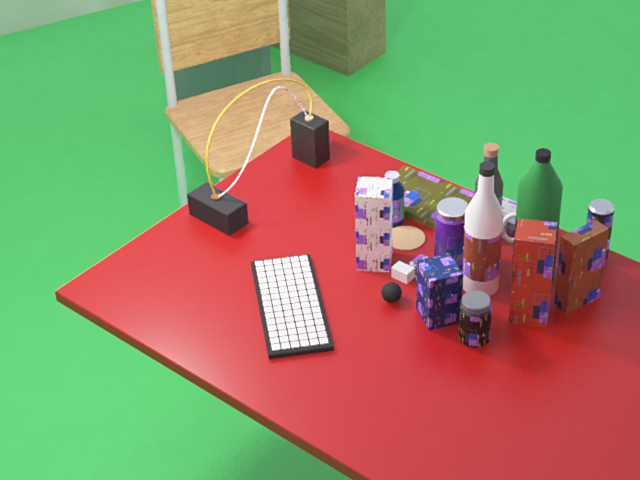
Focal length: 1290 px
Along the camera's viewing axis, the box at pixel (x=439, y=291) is 2.51 metres out.
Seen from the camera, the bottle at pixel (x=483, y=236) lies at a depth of 2.55 metres.
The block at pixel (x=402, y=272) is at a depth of 2.68 metres.
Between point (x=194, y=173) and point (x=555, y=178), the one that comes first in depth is point (x=555, y=178).
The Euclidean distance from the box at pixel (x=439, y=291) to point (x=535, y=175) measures 0.29 metres.
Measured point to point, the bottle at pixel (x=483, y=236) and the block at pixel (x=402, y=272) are 0.21 metres apart.
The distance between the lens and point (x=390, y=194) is 2.62 metres.
